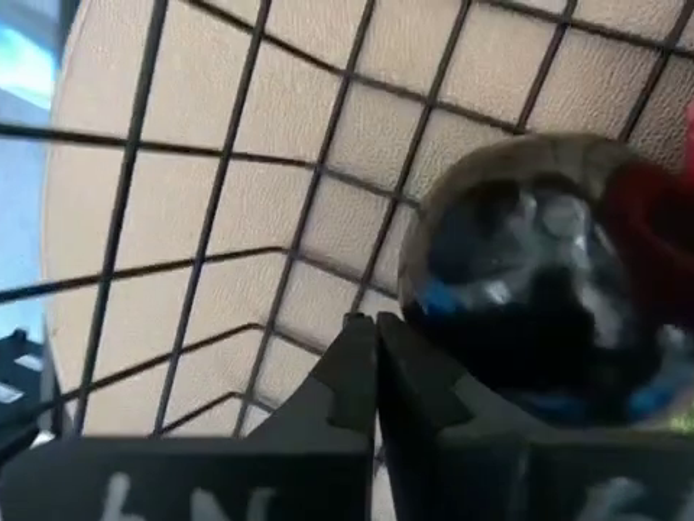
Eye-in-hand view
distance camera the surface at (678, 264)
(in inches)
4
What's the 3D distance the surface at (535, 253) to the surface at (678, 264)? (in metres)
0.03
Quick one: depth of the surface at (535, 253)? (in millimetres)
90
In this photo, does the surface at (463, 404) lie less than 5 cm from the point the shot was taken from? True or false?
False
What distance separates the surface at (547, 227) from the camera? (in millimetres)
89
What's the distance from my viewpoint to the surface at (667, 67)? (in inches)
5
